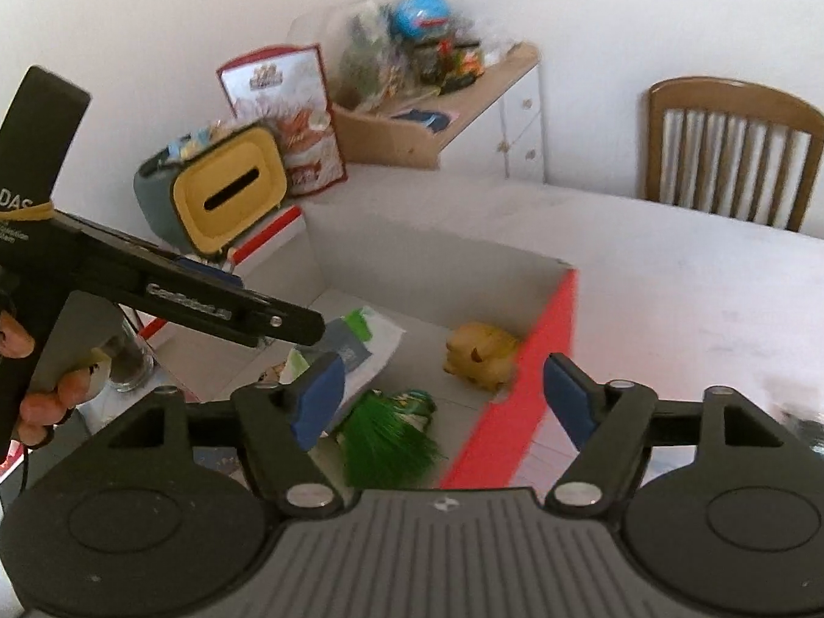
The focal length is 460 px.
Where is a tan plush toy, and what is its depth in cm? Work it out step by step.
Location: (481, 356)
Opposite edges: (469, 381), (494, 326)
Apparent span = sqrt((494 - 469)**2 + (381 - 326)**2) = 60 px
Physical span ~ 4.7 cm
Distance from the camera = focal length * physical span / apparent span = 460 * 4.7 / 60 = 36.0 cm
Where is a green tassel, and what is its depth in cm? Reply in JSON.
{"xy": [386, 454], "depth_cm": 29.0}
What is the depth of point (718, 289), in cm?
40.9
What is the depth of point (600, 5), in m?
0.961
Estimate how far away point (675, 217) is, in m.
0.512
